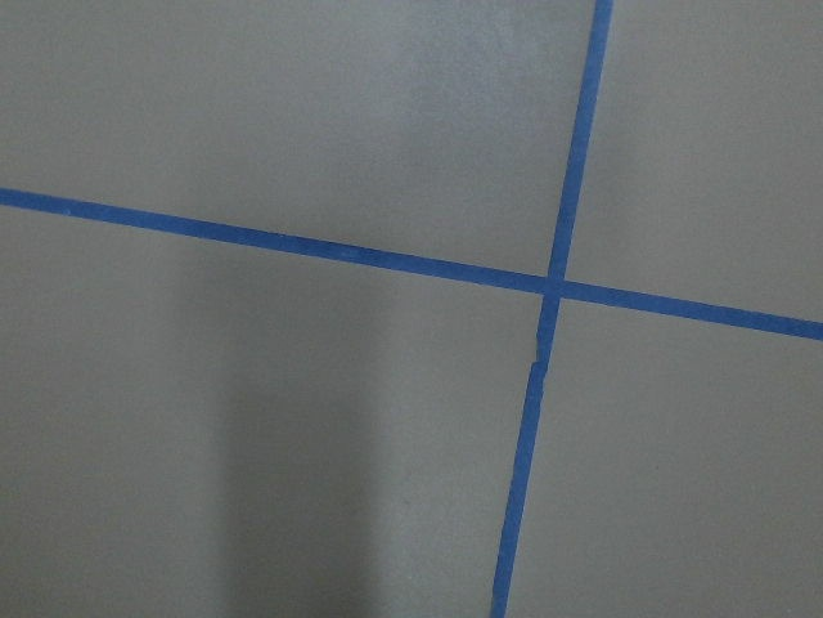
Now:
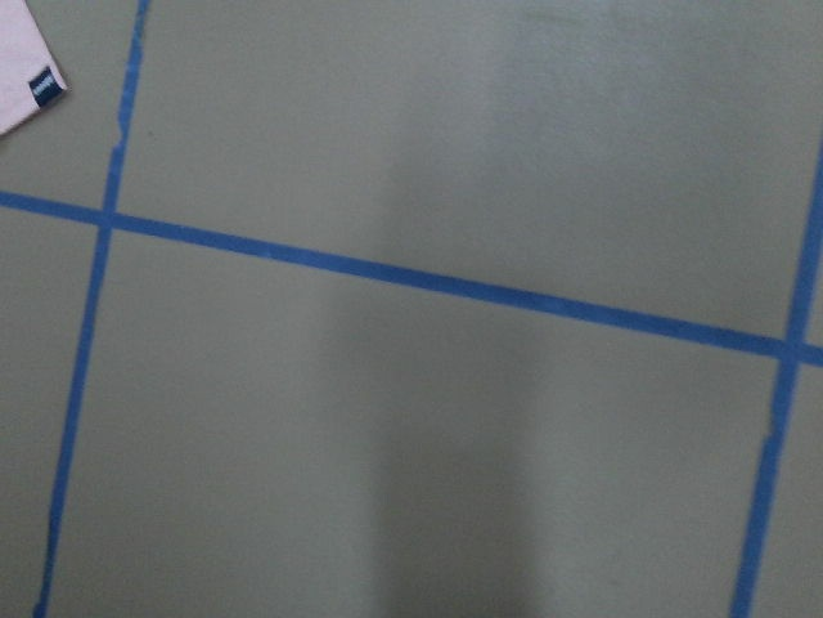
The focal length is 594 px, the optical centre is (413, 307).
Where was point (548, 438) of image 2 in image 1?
[352, 375]
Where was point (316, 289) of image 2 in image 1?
[128, 244]
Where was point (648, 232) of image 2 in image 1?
[433, 186]
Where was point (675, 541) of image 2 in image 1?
[463, 459]
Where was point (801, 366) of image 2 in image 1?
[561, 299]
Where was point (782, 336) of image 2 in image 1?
[546, 275]
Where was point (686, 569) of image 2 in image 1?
[473, 483]
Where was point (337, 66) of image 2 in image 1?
[141, 25]
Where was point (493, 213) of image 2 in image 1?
[295, 169]
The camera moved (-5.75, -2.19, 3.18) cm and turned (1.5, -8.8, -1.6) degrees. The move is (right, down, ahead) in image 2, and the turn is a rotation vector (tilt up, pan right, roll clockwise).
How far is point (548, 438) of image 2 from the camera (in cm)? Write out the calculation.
Same point in image 1: (352, 375)
Lens distortion: small
With the camera's turn undone = (352, 375) rotated by (-1.5, 8.8, 1.6) degrees = (441, 390)
Disparity in x = 441 - 548 = -107 px
Pixels from centre = 441 - 413 = 28 px
Depth = (focal length * move right - pixels from centre * move ahead) / disparity = (594 * (-5.75) - 28 * 3.18) / (-107) = (-3415.5 - 89.04) / (-107) = -3504.54 / (-107) = 32.8 cm
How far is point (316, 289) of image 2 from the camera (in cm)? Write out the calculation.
Same point in image 1: (128, 244)
Lens distortion: small
With the camera's turn undone = (128, 244) rotated by (-1.5, 8.8, 1.6) degrees = (235, 257)
Disparity in x = 235 - 316 = -81 px
Pixels from centre = 235 - 413 = -178 px
Depth = (focal length * move right - pixels from centre * move ahead) / disparity = (594 * (-5.75) - (-178) * 3.18) / (-81) = (-3415.5 - (-566.04)) / (-81) = -2849.46 / (-81) = 35.2 cm
